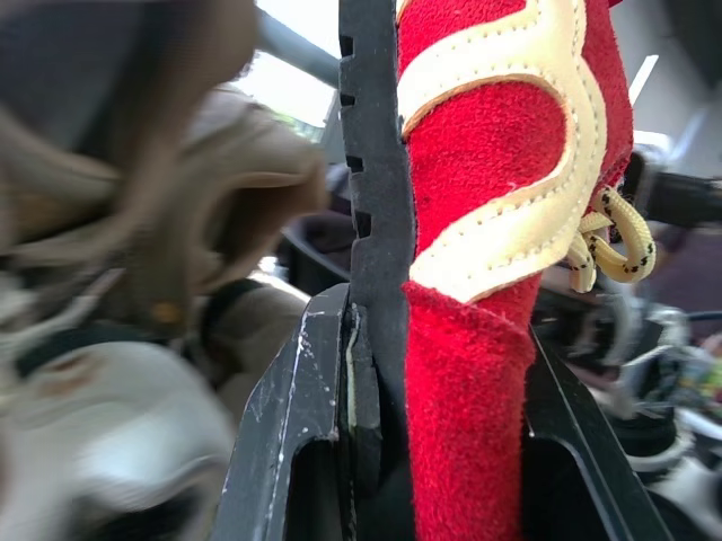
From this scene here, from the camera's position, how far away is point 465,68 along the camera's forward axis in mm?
66

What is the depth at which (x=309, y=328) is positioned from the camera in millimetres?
74

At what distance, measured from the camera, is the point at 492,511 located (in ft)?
0.18

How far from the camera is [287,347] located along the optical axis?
0.235 ft

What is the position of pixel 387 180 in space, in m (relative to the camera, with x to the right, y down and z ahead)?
(0.004, -0.016, 0.079)

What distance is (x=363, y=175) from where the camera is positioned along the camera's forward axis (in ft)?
0.26

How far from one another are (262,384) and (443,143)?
4.5cm

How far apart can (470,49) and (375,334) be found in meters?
0.05

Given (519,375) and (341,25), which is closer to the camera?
(519,375)

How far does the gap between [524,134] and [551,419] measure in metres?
0.04

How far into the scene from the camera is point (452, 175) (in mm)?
66

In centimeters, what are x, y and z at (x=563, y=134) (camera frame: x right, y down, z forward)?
(2.8, -1.9, 6.3)

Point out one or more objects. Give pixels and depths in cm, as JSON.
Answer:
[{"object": "red shoe", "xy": [498, 224], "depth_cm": 6.0}]

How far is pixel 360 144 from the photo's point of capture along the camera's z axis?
7.9 centimetres

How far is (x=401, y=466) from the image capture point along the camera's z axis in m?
0.06

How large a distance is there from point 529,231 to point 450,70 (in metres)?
0.03

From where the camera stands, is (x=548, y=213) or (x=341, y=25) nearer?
(x=548, y=213)
